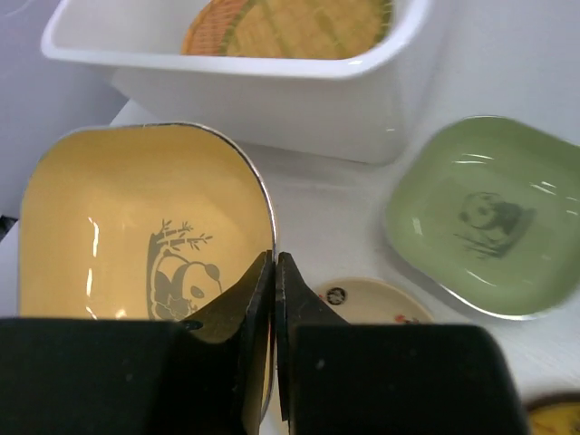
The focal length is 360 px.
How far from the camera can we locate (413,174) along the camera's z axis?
0.326 m

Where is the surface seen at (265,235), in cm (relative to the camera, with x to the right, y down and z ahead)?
(-1.1, 0.6, 16.1)

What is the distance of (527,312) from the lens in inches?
10.30

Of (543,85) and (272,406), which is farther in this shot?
(543,85)

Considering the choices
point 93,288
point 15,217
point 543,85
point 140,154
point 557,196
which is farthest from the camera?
point 15,217

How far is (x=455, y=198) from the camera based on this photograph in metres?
0.306

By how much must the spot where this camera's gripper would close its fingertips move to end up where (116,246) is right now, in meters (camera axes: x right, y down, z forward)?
(-0.091, -0.003, 0.047)

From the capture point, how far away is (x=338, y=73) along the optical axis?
0.600 feet

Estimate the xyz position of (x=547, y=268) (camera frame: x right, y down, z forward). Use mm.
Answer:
(195, 35, 265)

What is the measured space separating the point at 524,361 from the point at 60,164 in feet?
1.051

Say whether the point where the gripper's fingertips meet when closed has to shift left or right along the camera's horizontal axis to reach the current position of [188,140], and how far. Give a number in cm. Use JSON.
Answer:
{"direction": "left", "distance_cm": 4.0}

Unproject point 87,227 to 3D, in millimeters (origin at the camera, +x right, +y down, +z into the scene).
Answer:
(-112, 2, 194)

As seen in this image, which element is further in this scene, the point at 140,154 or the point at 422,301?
the point at 422,301

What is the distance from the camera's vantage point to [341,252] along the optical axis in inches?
12.92

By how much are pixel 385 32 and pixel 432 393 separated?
0.324 metres

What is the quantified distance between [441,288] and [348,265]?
8.0 centimetres

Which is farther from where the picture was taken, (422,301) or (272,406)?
(422,301)

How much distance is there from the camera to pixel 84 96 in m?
0.508

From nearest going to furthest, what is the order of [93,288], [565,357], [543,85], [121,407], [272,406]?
[121,407] → [272,406] → [93,288] → [565,357] → [543,85]

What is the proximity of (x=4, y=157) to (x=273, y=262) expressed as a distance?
52.6 centimetres

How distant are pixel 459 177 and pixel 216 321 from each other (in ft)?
0.959

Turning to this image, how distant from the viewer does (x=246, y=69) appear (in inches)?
8.23

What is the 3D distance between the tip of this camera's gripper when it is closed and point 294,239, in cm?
20.0

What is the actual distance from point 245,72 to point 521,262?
247 millimetres

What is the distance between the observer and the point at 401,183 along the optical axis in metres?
0.326

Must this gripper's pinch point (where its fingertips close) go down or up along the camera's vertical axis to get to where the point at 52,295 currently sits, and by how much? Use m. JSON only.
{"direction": "down", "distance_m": 0.022}

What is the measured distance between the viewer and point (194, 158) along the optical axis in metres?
0.169
